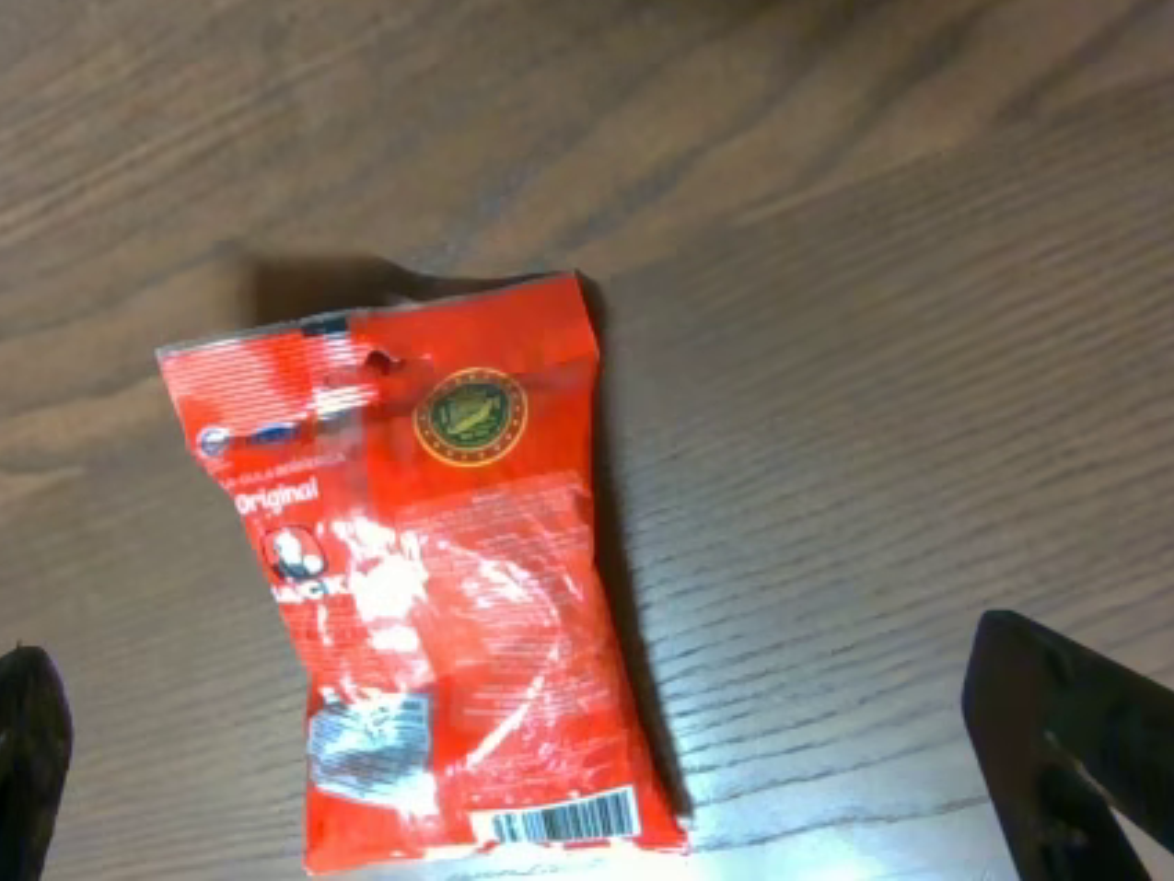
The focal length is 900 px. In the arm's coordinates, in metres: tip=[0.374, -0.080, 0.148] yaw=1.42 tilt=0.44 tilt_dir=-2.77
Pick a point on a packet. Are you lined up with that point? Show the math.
Packet: pixel (385, 423)
Going straight down, the gripper lands at: (624, 480)
Gap right in the picture: about -0.058 m
Gap up in the picture: about 0.016 m
Picture right, in the arm's axes = (cos(yaw), sin(yaw)) = (cos(1.42), sin(1.42)) = (0.150, 0.989)
Picture up, in the arm's axes = (-sin(yaw), cos(yaw)) = (-0.989, 0.150)
Move = gap right * picture right + gap up * picture up = -0.058 * (0.150, 0.989) + 0.016 * (-0.989, 0.150) = (-0.025, -0.055) m
Target = tip + move = (0.374, -0.080) + (-0.025, -0.055) = (0.349, -0.135) m
Length of the move = sqrt((-0.025)^2 + (-0.055)^2) = 0.060 m
Lined up (within 0.02 m)? 0.060 >= 0.02, so no
